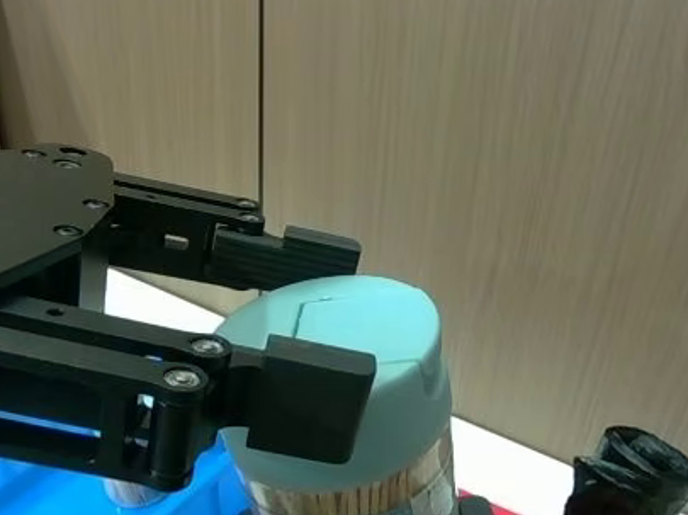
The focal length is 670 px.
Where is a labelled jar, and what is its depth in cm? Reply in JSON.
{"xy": [350, 473], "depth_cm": 11.6}
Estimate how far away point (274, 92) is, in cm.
58.3
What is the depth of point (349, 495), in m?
0.118
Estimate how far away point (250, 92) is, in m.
0.596
